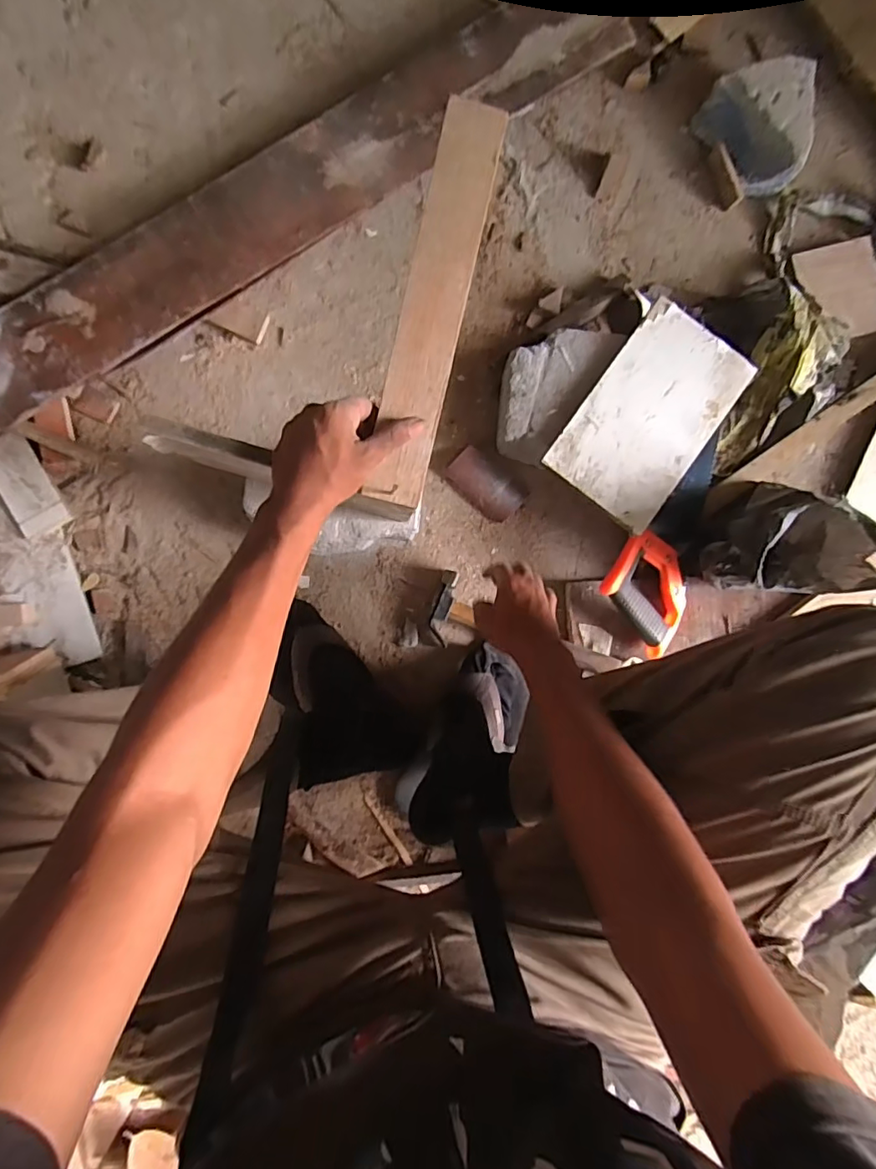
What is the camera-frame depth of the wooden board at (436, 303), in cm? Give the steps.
Opposite edges: (480, 101), (386, 504)
Real size parallel to the image plane ≈ 35.6 cm
Size in the image = √((480 - 386)² + (504 - 101)²) = 414 px
Focal length ≈ 550 px
Depth = focal length × real size / size in the image = 550 × 35.6 / 414 = 47.3 cm
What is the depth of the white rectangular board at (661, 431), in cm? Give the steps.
Opposite edges: (711, 333), (589, 500)
Real size parallel to the image plane ≈ 24.5 cm
Size in the image = √((711 - 589)² + (500 - 333)²) = 207 px
Depth = focal length × real size / size in the image = 550 × 24.5 / 207 = 65.1 cm
